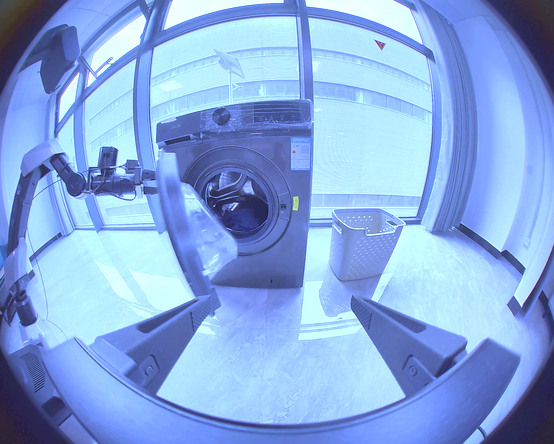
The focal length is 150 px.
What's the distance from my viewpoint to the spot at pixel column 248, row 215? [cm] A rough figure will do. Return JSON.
{"answer_cm": 66}
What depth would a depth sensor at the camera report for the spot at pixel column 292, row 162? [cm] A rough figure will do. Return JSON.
{"answer_cm": 48}
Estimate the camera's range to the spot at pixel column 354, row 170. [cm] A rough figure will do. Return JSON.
{"answer_cm": 122}
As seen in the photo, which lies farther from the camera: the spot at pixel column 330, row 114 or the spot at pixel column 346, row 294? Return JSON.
{"answer": "spot at pixel column 330, row 114"}
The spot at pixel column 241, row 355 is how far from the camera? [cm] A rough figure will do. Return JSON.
{"answer_cm": 45}
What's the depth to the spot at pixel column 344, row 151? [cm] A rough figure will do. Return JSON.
{"answer_cm": 115}
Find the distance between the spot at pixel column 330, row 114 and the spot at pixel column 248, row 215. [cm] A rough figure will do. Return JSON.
{"answer_cm": 106}
